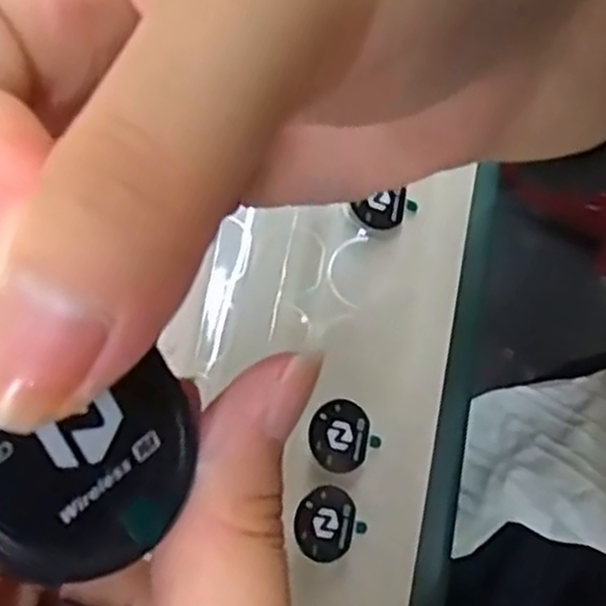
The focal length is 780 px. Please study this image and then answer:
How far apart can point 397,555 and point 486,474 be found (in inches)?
4.70

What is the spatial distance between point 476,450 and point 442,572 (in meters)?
0.131

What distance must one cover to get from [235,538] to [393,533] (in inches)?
7.34

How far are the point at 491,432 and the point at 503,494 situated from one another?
0.048 m

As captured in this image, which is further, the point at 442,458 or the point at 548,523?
the point at 548,523

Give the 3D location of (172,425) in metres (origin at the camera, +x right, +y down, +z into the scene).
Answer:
(-0.015, 0.014, 0.092)

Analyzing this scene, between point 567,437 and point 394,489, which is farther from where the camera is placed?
point 567,437

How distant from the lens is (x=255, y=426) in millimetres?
97

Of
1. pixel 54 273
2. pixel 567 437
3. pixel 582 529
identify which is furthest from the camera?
pixel 567 437

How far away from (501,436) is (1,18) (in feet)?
1.141

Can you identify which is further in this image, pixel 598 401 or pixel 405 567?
pixel 598 401

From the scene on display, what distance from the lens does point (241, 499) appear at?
0.095 m

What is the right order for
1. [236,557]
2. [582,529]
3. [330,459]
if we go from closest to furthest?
[236,557] < [330,459] < [582,529]

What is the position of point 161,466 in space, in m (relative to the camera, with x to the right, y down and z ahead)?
(-0.016, 0.019, 0.090)

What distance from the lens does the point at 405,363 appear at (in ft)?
0.894

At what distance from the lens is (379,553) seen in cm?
26.6

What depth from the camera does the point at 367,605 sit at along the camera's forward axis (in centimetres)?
26.3

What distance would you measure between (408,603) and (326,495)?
1.85 inches

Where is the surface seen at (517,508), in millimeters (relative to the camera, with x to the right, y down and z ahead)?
(95, 92, 351)

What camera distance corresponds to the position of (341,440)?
10.46 inches

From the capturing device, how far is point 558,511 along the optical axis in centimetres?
33.7

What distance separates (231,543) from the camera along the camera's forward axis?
9.2 centimetres

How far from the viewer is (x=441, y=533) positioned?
273 mm
